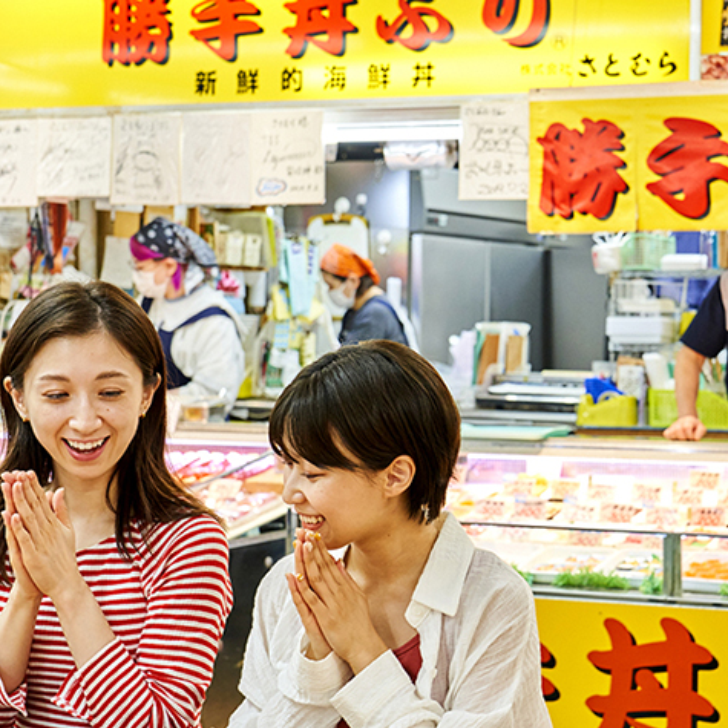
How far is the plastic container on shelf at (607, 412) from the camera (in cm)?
696.1
